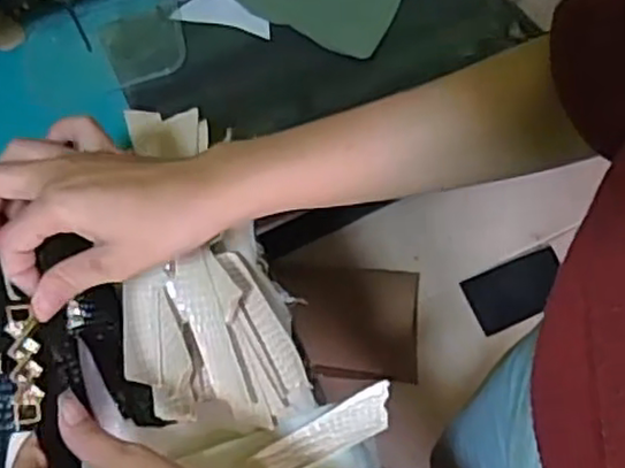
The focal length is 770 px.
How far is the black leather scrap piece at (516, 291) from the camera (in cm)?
130.5
